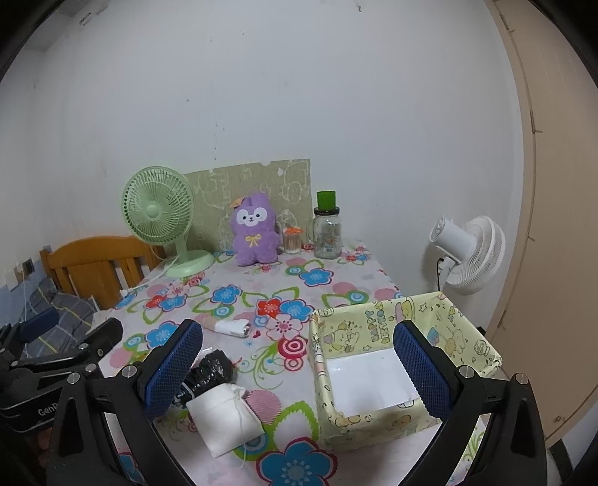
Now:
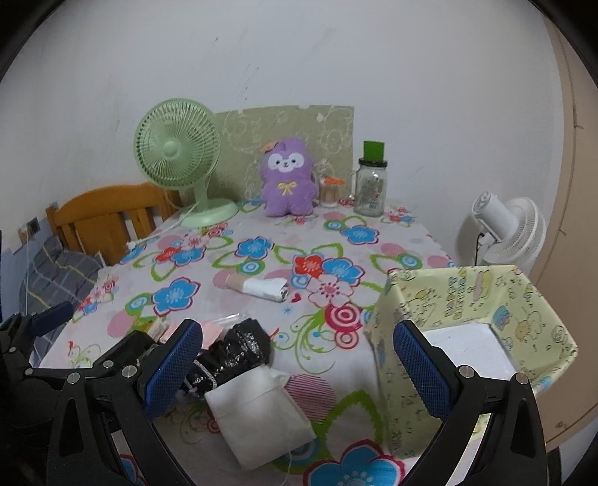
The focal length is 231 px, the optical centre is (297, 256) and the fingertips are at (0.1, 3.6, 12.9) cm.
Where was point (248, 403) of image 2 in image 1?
[216, 407]
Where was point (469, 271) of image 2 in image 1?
[386, 304]
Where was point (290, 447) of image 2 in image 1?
[245, 440]
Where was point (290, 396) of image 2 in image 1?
[246, 404]
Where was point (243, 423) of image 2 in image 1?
[212, 420]
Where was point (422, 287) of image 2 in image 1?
[341, 321]
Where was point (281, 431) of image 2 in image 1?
[239, 428]
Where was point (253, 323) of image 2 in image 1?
[220, 353]
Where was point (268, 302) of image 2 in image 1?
[235, 338]
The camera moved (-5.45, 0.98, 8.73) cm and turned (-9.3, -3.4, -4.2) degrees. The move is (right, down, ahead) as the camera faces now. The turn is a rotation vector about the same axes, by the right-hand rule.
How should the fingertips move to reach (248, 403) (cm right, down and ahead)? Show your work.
Match in image 1: (216, 407)
Lens distortion: too large to triangulate
Depth by eye ≈ 16.9 cm
Right of the camera ≈ -4.2 cm
Down from the camera ≈ 12.8 cm
From the fingertips = (right, down, depth) − fingertips = (-4.2, 12.8, 16.9) − (0.1, 3.6, 12.9) = (-4.3, 9.2, 4.0) cm
Between the fingers? no
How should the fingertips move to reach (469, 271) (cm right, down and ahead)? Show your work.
Match in image 1: (386, 304)
Lens distortion: too large to triangulate
Depth by eye ≈ 19.7 cm
Right of the camera ≈ 18.6 cm
Down from the camera ≈ 1.6 cm
From the fingertips = (right, down, depth) − fingertips = (18.6, 1.6, 19.7) − (0.1, 3.6, 12.9) = (18.5, -2.0, 6.8) cm
Between the fingers? no
